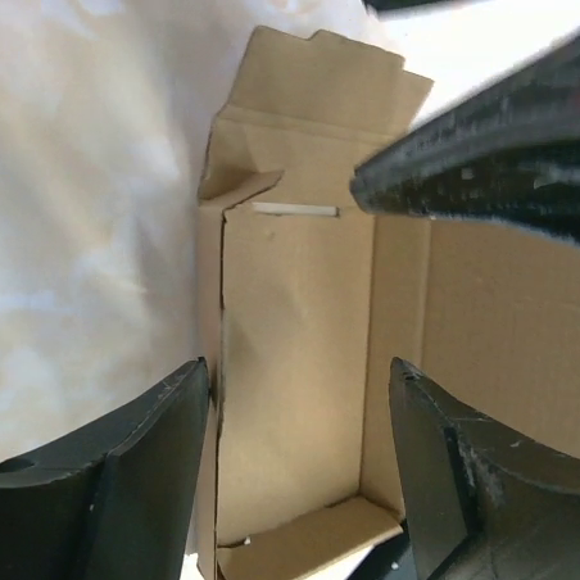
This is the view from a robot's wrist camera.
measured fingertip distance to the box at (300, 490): 0.069 m
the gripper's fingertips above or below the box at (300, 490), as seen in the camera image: above
